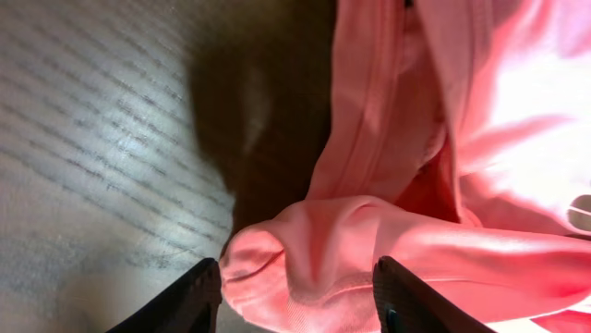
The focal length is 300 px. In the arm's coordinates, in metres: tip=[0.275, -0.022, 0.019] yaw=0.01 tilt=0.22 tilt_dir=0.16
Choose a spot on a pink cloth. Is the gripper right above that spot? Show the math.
Pink cloth: pixel (452, 172)
Spot straight below the gripper: (288, 250)
Error right in the picture ≈ 0.066 m
Error up in the picture ≈ 0.021 m
Picture right, in the arm's axes = (cos(yaw), sin(yaw)) = (cos(0.01), sin(0.01)) = (1.000, 0.010)
Picture up, in the arm's axes = (-sin(yaw), cos(yaw)) = (-0.010, 1.000)
Move = error right · picture right + error up · picture up = 0.066 · (1.000, 0.010) + 0.021 · (-0.010, 1.000) = (0.066, 0.022) m
Target = tip + move = (0.275, -0.022) + (0.066, 0.022) = (0.341, 0.000) m
Length of the move = √(0.066² + 0.022²) = 0.070 m
Lined up (within 0.02 m)? 0.070 ≥ 0.02, so no
